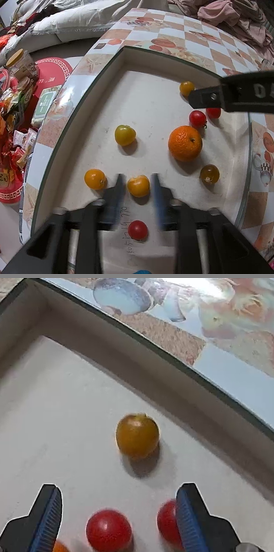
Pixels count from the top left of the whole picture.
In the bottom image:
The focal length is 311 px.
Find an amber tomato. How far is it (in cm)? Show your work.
Position in the image: (136, 435)
Endpoints: (135, 413), (140, 460)
Size in the image = sqrt((140 - 135)^2 + (460 - 413)^2) = 47 px
Physical size: about 2.3 cm
Distance from the camera = focal length * physical size / size in the image = 311 * 2.3 / 47 = 15.2 cm
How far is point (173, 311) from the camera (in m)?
0.179
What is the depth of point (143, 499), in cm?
15.3
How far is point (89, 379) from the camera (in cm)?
17.8
